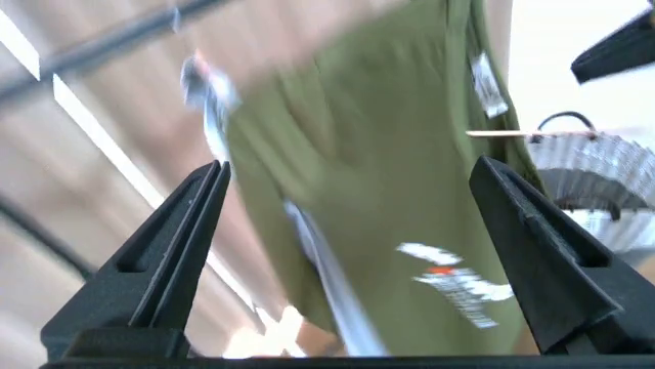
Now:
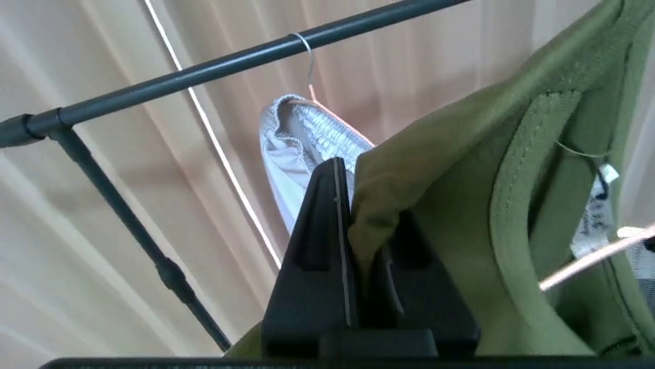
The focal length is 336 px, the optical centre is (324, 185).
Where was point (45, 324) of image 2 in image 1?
out of view
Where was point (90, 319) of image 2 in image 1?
out of view
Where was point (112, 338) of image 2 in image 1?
out of view
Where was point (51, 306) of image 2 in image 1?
out of view
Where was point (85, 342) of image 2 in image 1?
out of view
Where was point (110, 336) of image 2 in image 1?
out of view
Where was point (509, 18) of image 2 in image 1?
out of view
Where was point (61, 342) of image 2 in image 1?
out of view
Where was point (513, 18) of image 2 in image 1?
out of view
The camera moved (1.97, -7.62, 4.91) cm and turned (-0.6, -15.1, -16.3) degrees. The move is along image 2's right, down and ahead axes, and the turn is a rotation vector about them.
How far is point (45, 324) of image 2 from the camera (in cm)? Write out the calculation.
Match in image 1: out of view, so can't triangulate
Depth ~ 98.2 cm
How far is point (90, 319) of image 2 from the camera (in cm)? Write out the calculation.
Match in image 1: out of view, so can't triangulate
Depth ~ 101.9 cm
